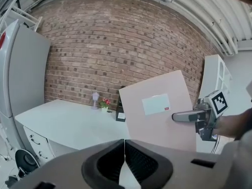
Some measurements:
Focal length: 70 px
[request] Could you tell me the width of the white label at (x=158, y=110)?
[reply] Side to side, the width of the white label at (x=158, y=110) is about 6.0 cm.
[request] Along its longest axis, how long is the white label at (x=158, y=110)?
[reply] The overall length of the white label at (x=158, y=110) works out to 9.0 cm.
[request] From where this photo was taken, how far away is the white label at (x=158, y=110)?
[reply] Looking through the camera, the white label at (x=158, y=110) is about 23.4 cm away.
